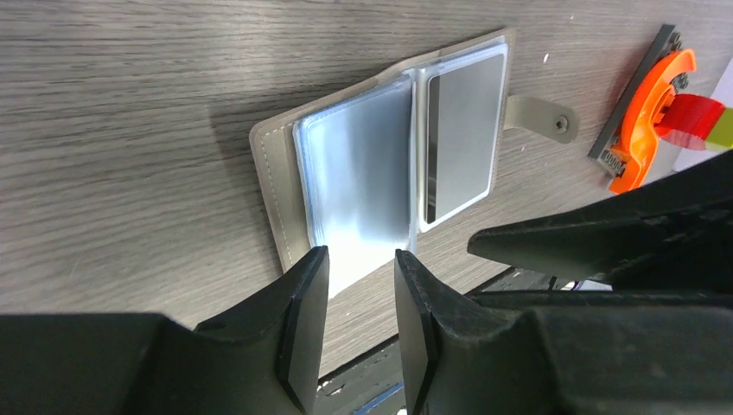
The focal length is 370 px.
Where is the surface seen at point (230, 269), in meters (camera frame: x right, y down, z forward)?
(-0.058, 0.026, 0.158)

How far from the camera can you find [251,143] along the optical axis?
13.6cm

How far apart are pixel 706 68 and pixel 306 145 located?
58.9 cm

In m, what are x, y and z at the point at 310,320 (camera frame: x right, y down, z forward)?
(-0.015, 0.030, 0.100)

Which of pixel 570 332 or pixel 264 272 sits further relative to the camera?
pixel 264 272

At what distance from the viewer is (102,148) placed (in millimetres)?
110

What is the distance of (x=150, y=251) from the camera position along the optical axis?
133 millimetres

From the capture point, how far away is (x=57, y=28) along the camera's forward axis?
0.093 meters

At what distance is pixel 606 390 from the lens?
0.030 metres

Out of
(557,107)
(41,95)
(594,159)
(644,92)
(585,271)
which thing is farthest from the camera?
(594,159)

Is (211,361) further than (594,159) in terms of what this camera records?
No

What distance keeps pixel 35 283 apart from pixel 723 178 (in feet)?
0.742

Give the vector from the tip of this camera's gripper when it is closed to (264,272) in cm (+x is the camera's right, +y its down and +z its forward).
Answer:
(-4.3, 1.1, 2.2)

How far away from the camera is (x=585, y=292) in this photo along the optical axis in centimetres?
12.9

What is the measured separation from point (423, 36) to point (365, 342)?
7.59 inches

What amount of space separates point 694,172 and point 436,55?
0.111 meters

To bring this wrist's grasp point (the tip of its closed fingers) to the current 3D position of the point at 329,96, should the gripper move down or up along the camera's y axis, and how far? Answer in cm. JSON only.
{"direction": "up", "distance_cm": 6.3}

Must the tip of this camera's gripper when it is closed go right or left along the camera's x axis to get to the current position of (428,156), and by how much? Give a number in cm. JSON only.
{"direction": "right", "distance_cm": 3.5}

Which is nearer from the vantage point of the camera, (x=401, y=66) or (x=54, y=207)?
(x=54, y=207)

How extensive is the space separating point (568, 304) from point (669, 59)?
0.302 metres

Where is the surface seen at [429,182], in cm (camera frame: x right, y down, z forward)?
(3.4, -1.4, 20.1)

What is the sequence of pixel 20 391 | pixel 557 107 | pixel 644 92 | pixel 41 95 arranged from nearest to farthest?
pixel 20 391 → pixel 41 95 → pixel 557 107 → pixel 644 92

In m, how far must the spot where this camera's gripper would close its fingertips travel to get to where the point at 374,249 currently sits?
0.053

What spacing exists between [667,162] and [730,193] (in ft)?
1.937

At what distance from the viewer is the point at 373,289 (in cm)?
23.3

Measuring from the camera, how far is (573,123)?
0.647 feet

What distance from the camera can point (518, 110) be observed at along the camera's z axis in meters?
0.234
